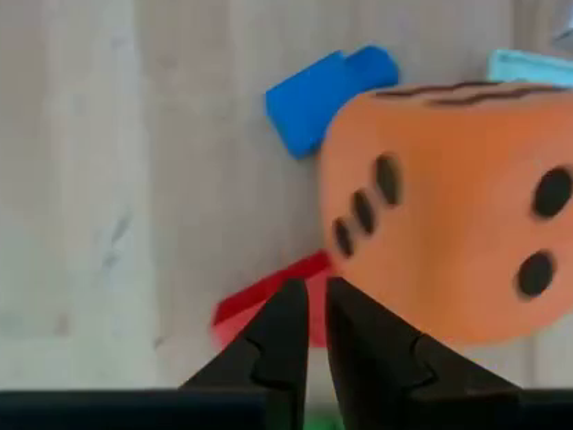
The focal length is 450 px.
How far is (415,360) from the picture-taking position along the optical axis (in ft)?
0.215

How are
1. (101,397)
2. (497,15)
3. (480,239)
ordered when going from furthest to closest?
(497,15) → (480,239) → (101,397)

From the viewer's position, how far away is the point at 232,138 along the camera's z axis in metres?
0.227

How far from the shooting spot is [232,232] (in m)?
0.229

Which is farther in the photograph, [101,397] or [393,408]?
[393,408]

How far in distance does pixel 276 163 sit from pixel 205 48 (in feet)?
0.224

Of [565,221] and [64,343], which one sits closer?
[565,221]

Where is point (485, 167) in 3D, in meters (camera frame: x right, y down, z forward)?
(0.054, -0.013, 0.124)

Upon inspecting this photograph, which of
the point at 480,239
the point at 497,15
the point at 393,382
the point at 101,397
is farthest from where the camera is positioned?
the point at 497,15

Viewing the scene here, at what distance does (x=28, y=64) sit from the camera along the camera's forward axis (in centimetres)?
22.6

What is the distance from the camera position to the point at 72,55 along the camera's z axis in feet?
0.739

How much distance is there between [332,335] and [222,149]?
0.496 ft

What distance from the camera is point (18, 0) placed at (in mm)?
224

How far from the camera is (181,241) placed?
0.229 meters

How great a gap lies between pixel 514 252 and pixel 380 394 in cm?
8.7

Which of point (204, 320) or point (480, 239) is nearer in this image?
point (480, 239)

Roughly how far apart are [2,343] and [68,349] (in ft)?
0.120

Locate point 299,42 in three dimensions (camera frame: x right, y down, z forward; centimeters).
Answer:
(0.6, -8.7, 22.5)

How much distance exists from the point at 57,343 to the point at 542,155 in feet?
0.773

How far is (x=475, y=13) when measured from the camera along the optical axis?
223 millimetres

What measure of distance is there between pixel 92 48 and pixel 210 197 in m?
0.098

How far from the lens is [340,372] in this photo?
0.090 m

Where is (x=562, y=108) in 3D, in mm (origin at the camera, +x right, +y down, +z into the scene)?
(80, -31, 131)
